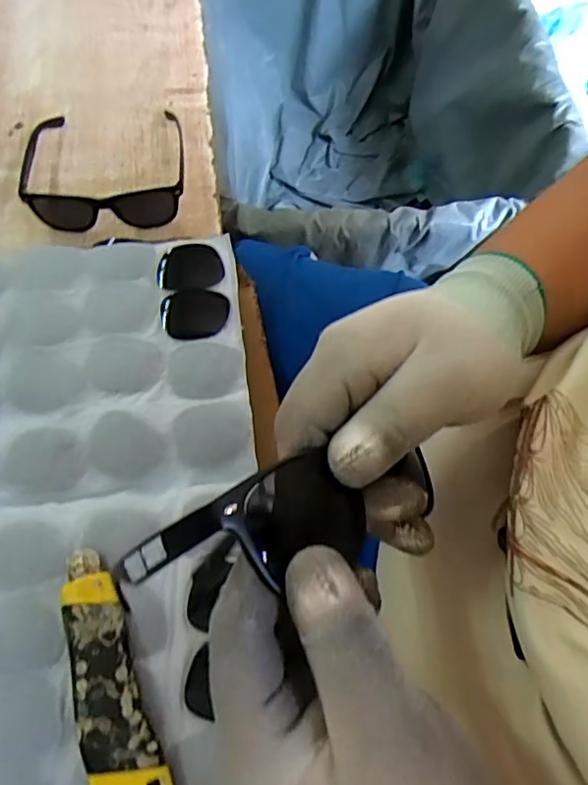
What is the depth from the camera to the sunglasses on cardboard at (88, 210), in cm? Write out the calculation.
Edge pixels: (20, 172), (185, 172)
Actual span across the line of sight: about 15.9 cm
Apparent span = 185 - 20 = 165 px
Focal length: about 560 px
Distance = focal length * actual span / apparent span = 560 * 15.9 / 165 = 54.0 cm
